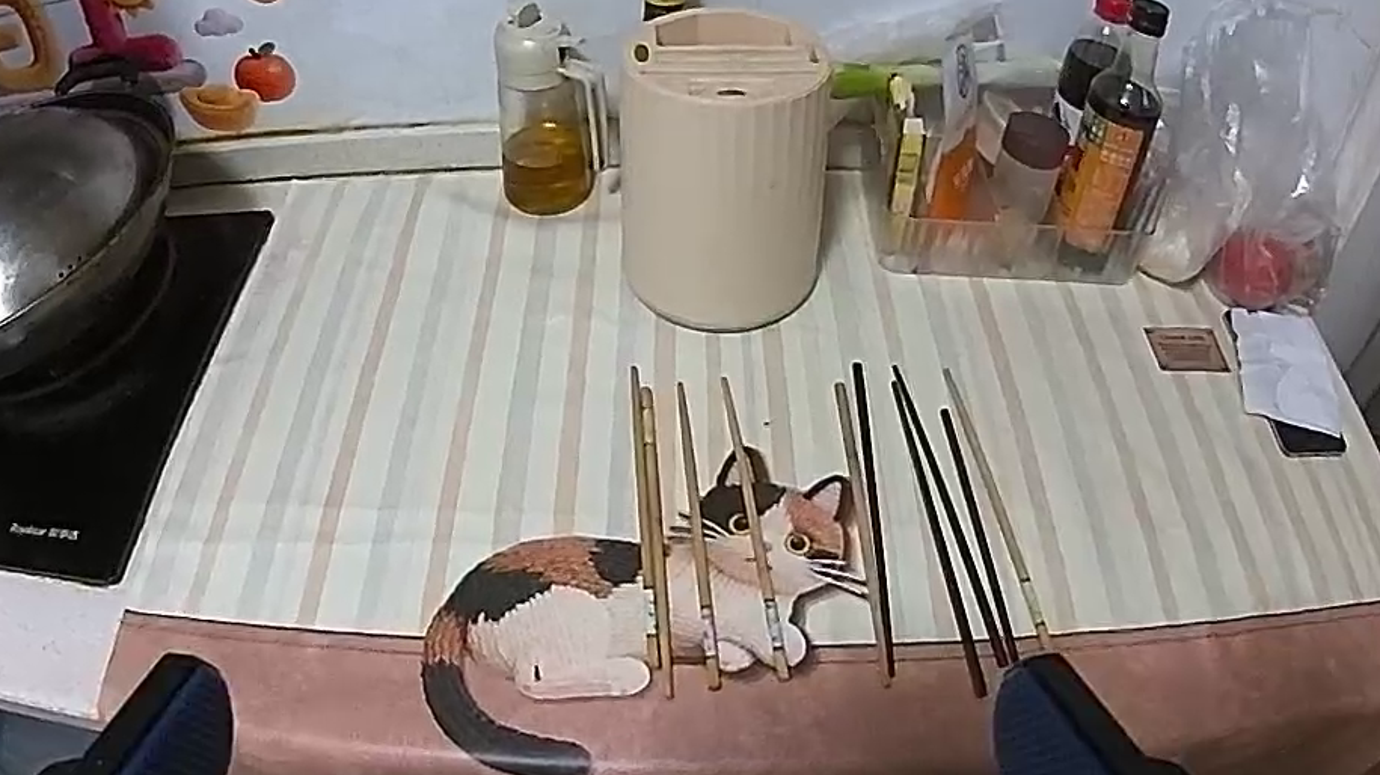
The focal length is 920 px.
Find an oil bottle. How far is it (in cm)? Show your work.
Pixel: (548, 112)
Opposite edges: (498, 111), (596, 105)
Apparent size = sqrt((596 - 498)^2 + (111 - 105)^2) = 98 px
Real size: about 7.3 cm
Distance from the camera = focal length * real size / apparent size = 920 * 7.3 / 98 = 68.5 cm
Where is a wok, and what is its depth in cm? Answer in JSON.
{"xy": [5, 251], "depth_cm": 49.3}
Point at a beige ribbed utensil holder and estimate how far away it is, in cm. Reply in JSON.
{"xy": [720, 189], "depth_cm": 53.7}
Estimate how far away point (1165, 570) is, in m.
0.478
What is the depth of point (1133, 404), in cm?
56.3
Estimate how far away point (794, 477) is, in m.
0.544
